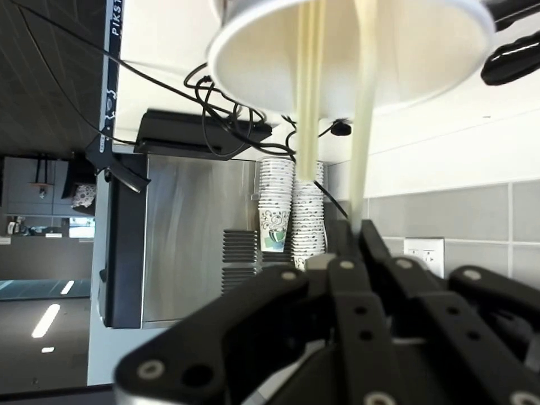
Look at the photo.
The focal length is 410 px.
Q1. Not the pixel distance, the real one: how far is the point at (x=364, y=227) from the point at (x=80, y=187)?
A1. 214.1 inches.

Q2. is the point at (x=538, y=154) more distant from the lens than the point at (x=283, y=367)
Answer yes or no.
A2. Yes.

Q3. How far is the point at (x=364, y=227) from me, looking through this camera?
A3. 6.0 inches.

Q4. If I'm looking through this camera, how far away is the point at (x=140, y=299)?
A4. 39.9 inches.

